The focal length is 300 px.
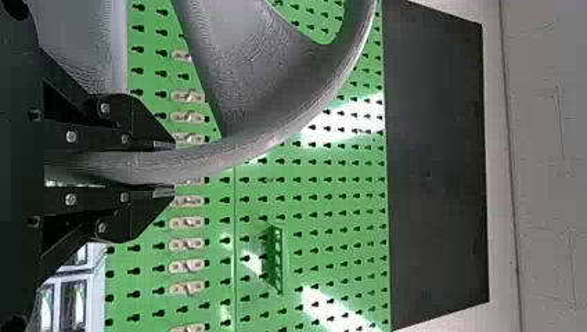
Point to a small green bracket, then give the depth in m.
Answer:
(274, 260), 0.741 m

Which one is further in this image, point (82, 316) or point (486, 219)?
point (486, 219)

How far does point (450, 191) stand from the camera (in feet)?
3.840

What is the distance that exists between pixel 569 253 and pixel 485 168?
1.489 feet

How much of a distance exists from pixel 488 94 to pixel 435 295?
87.9 cm

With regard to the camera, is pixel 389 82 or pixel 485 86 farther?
pixel 485 86

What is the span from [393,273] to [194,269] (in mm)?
668

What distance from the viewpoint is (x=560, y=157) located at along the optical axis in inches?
47.18

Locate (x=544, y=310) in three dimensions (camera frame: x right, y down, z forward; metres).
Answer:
(1.057, 0.601, 1.252)

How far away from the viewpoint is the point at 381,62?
3.174 feet

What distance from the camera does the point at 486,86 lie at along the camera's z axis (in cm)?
129.2

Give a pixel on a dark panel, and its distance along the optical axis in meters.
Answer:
[436, 172], 1.140 meters

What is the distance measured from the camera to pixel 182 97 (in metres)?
0.702

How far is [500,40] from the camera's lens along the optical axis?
1353 millimetres

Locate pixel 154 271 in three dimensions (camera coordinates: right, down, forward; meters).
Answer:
(-0.309, 0.227, 0.654)

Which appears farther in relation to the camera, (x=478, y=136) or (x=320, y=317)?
(x=478, y=136)

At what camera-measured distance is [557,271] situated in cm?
121.6

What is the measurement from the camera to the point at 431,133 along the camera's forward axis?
1133 millimetres

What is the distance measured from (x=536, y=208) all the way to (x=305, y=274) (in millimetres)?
1117
